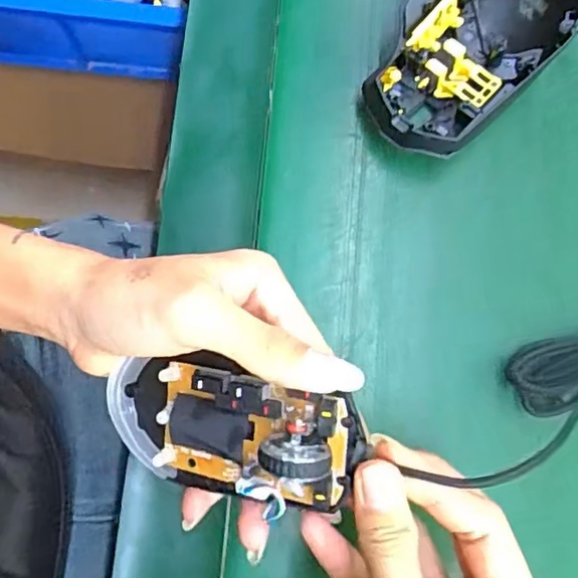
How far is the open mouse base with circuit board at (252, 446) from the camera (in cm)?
24.2
